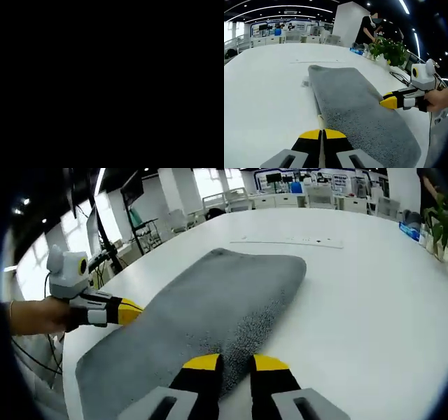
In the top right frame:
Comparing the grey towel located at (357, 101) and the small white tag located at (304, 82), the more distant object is the small white tag.
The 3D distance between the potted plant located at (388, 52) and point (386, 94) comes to 21.8 inches.
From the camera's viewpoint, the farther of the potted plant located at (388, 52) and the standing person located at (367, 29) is the standing person.
